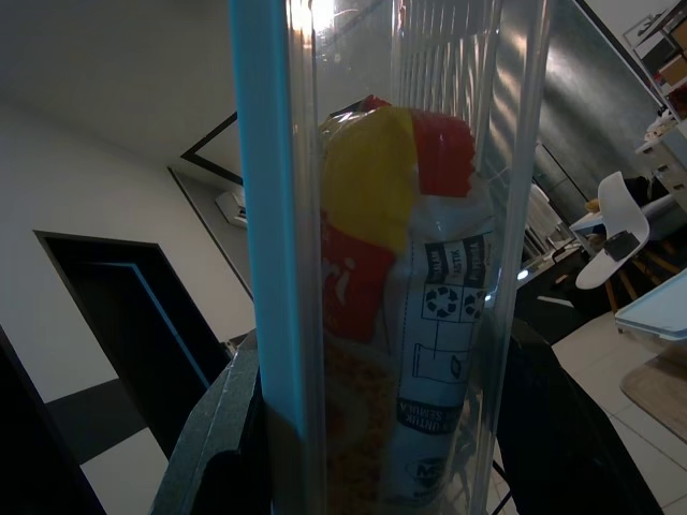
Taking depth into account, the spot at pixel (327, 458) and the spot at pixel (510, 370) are 3.8 centimeters apart.
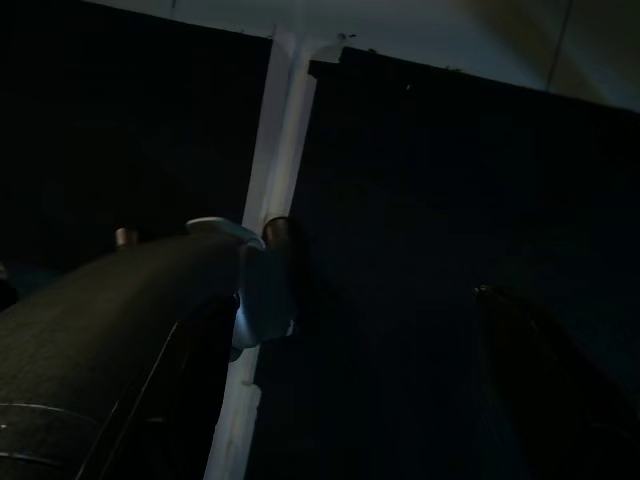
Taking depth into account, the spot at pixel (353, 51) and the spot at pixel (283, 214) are 27.0 centimeters apart.
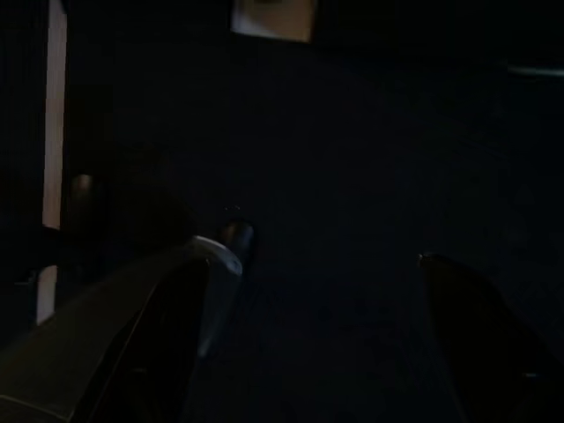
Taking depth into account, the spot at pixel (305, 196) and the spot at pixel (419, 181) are 19.5 centimeters apart.
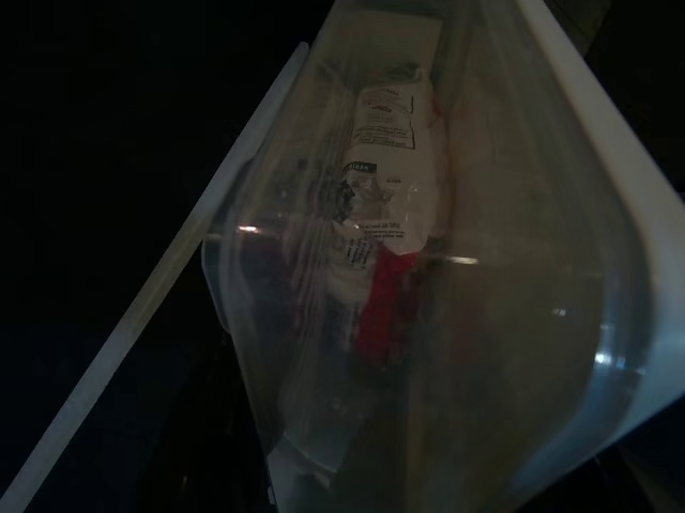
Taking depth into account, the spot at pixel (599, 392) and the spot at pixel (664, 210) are 4.3 centimeters apart.
